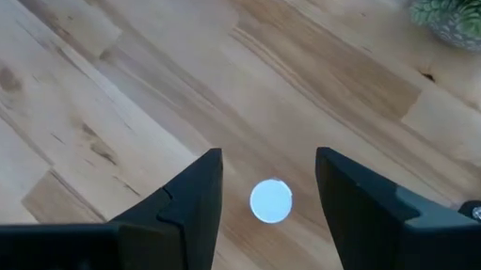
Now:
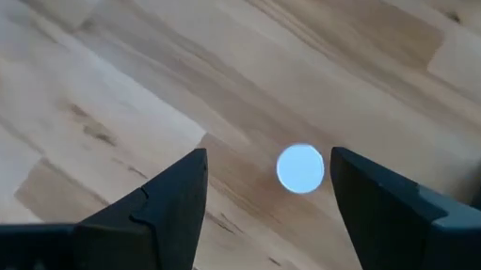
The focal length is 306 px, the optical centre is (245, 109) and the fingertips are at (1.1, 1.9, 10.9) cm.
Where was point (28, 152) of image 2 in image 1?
[39, 162]
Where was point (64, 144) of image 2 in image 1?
[71, 158]
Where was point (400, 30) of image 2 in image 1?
[380, 84]
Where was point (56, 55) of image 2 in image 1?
[75, 80]
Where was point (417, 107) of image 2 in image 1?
[391, 155]
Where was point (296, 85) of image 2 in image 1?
[281, 124]
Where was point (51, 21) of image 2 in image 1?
[75, 49]
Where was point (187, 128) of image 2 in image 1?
[180, 153]
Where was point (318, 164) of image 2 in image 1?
[286, 197]
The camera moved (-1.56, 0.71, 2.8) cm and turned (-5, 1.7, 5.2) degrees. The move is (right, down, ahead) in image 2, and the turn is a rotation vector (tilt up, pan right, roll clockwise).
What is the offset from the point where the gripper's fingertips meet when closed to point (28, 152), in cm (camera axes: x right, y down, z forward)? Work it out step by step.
In image 1: (39, 162)
Lens distortion: small
With the camera's turn undone = (39, 162) rotated by (5, -1.7, -5.2) degrees = (33, 155)
Shift in x = 33 - 28 = 5 px, too small to triangulate
Estimated depth ~ 25.0 cm
Right of the camera ~ -18.0 cm
Down from the camera ~ 3.6 cm
From the fingertips = (right, down, depth) - fingertips = (-18.0, 3.6, 25.0) - (1.1, 1.9, 10.9) = (-19.1, 1.7, 14.1) cm
Between the fingers? no
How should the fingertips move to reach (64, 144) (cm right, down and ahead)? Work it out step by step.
In image 1: (71, 158)
Lens distortion: small
With the camera's turn undone = (71, 158) rotated by (5, -1.7, -5.2) degrees = (65, 148)
Shift in y = 148 - 144 = 4 px, too small to triangulate
Estimated depth ~ 24.9 cm
Right of the camera ~ -14.9 cm
Down from the camera ~ 2.9 cm
From the fingertips = (right, down, depth) - fingertips = (-14.9, 2.9, 24.9) - (1.1, 1.9, 10.9) = (-16.0, 1.0, 14.0) cm
Between the fingers? no
